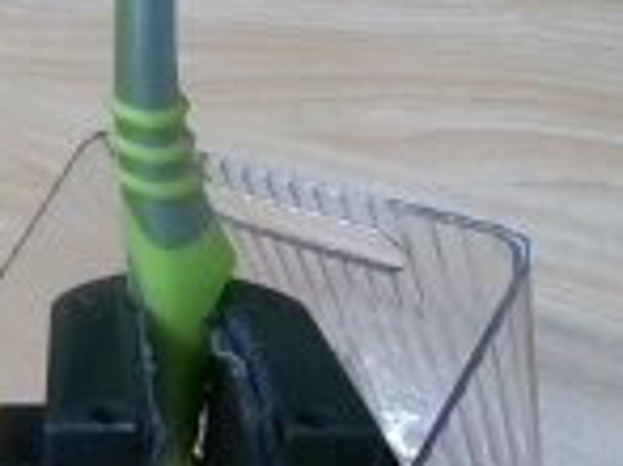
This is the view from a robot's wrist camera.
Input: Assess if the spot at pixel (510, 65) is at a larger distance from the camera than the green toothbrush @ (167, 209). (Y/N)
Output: Y
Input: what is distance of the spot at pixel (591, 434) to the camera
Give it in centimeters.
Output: 26.8 cm
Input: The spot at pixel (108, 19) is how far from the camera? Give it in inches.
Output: 18.3 in
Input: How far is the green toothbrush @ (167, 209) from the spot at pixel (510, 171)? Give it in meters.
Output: 0.253 m
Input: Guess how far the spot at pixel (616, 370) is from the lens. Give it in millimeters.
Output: 278 mm
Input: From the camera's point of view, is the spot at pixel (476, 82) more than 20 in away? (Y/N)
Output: N
